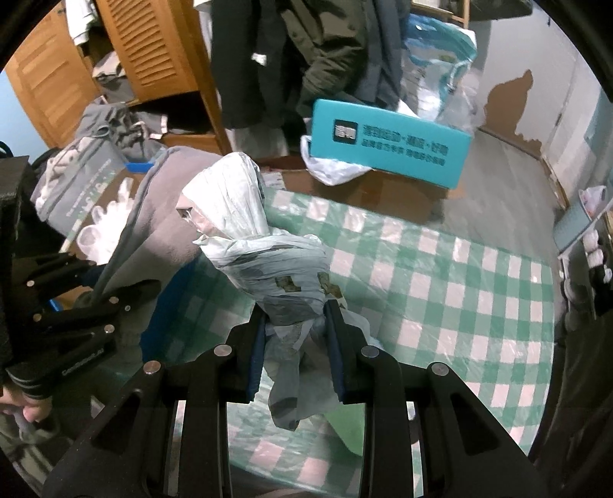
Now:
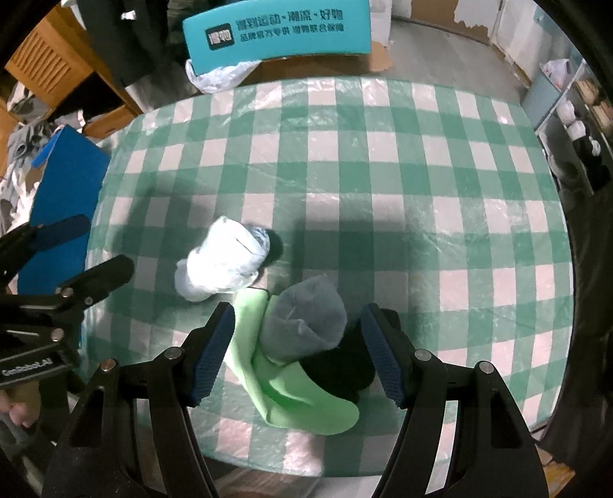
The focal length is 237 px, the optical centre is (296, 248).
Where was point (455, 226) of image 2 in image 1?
[481, 355]
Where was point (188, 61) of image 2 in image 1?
[305, 137]
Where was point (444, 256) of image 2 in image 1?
[470, 373]
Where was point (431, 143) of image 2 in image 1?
[483, 297]
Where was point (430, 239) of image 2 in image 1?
[465, 362]
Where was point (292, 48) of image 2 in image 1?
[400, 167]
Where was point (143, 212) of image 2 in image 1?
hidden
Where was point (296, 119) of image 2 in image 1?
[408, 259]
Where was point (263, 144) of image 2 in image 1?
[381, 272]
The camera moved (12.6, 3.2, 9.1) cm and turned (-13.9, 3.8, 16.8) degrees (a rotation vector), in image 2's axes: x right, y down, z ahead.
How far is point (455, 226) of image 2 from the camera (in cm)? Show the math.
Match in image 1: (481, 355)
Lens distortion: too large to triangulate
Depth by eye ~ 18.1 cm
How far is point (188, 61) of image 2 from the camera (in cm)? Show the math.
Match in image 1: (305, 137)
Lens distortion: too large to triangulate
Depth by eye ~ 34.5 cm
